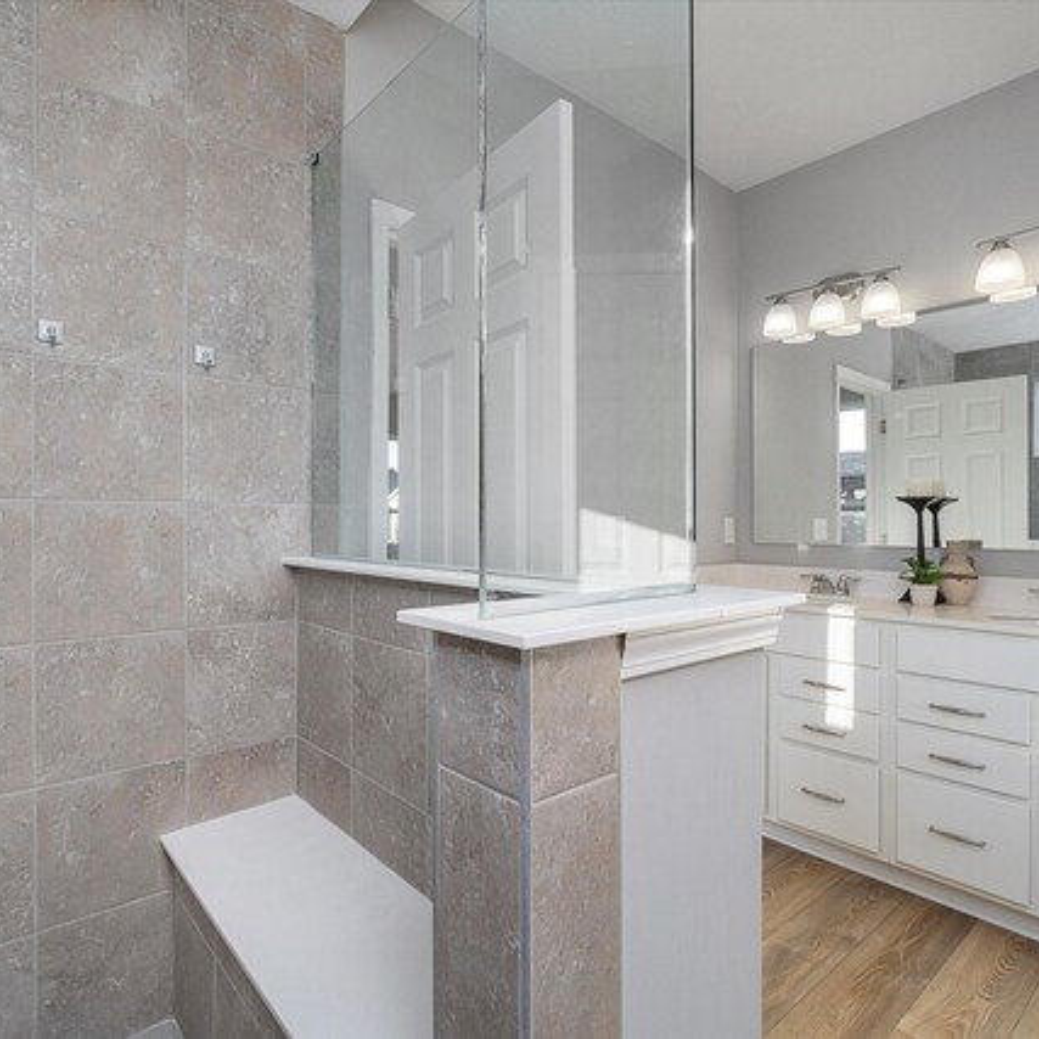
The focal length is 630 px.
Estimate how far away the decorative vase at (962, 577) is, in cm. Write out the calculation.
Edges: (961, 539), (958, 606)
Real size ≈ 24.1 cm
Size in the image = √((961 - 958)² + (606 - 539)²) = 67 px
Depth = focal length × real size / size in the image = 630 × 24.1 / 67 = 226.6 cm
